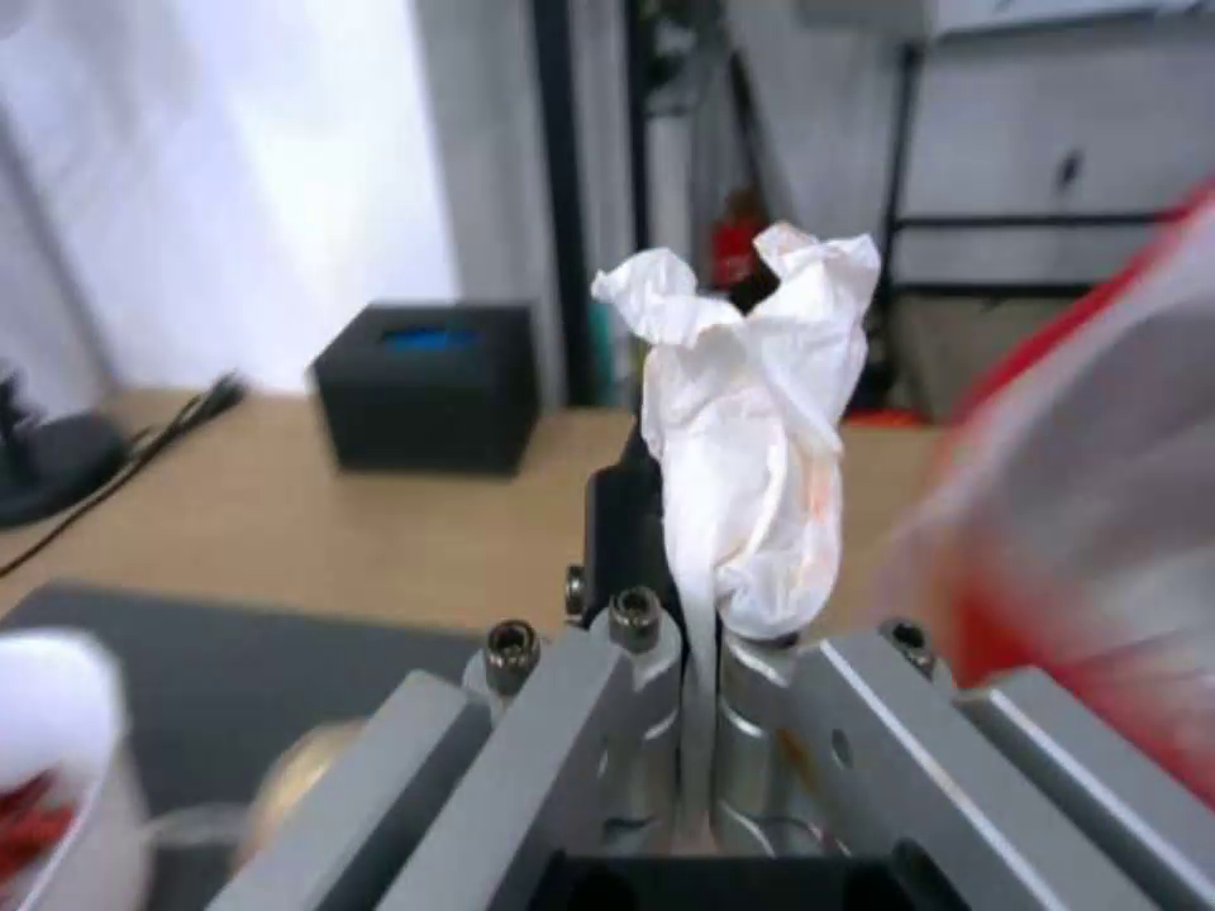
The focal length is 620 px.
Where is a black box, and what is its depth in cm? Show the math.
Location: (428, 386)
Edges: (315, 389), (538, 389)
Span in pixels = 538 − 315 = 223 px
Physical span ≈ 22.3 cm
Depth = focal length × physical span ÷ span in pixels = 620 × 22.3 ÷ 223 = 62.0 cm
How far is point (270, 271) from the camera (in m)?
0.751
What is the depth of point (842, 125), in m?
2.802
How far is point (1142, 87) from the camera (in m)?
2.552
